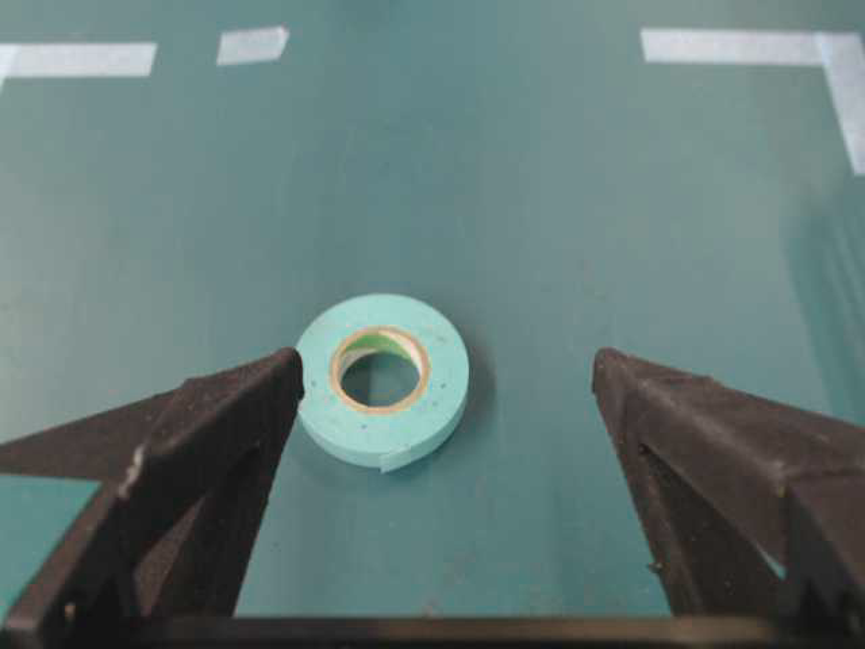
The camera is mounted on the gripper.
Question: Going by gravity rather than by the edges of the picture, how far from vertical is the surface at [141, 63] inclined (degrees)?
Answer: 90

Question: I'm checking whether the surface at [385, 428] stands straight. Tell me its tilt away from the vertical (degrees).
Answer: 87

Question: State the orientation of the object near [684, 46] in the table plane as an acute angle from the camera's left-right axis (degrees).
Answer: 2

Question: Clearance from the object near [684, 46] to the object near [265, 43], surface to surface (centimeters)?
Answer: 14

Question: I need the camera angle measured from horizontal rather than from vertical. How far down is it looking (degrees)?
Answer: 59

